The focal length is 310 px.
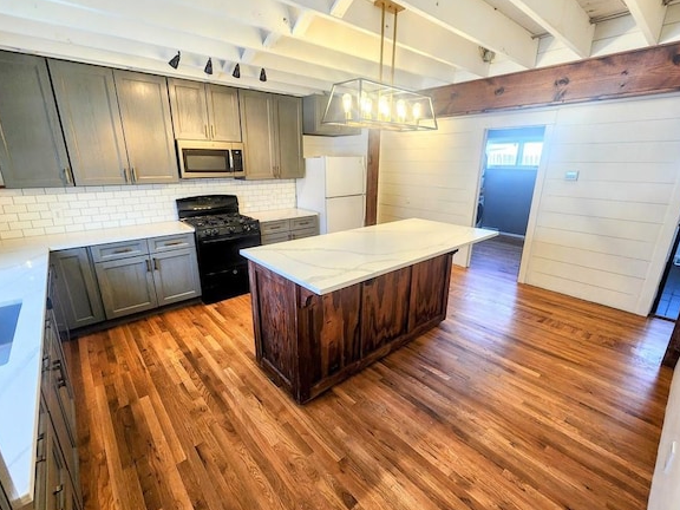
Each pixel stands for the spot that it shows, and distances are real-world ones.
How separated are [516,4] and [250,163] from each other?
293cm

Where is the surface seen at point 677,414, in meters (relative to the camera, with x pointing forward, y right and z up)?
(1.59, 1.69, -0.80)

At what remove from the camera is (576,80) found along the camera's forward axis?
3104 mm

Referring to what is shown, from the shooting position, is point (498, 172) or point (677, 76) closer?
point (677, 76)

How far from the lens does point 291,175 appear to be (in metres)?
4.21

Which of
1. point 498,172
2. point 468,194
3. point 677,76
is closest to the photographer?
point 677,76

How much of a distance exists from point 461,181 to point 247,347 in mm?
3551

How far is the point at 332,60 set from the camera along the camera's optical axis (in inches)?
110

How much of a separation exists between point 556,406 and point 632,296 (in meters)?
2.10

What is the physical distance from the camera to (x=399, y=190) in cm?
519

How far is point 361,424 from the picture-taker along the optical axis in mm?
1945

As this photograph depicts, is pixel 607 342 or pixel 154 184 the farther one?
pixel 154 184

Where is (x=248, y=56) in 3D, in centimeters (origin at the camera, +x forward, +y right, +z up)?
(263, -79, 171)

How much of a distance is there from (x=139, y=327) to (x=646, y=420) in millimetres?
4024

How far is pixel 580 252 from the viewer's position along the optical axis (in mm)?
3571

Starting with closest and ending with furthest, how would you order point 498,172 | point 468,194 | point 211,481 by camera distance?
point 211,481 → point 468,194 → point 498,172

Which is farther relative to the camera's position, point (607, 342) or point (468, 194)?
point (468, 194)

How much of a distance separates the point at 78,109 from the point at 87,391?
2.35 meters

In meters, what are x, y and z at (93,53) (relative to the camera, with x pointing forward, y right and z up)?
(2.51, -2.04, 1.67)

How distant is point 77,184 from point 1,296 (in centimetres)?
154

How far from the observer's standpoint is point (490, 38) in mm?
2469

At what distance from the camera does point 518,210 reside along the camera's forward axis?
6.63m

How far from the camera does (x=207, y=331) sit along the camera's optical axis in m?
2.94
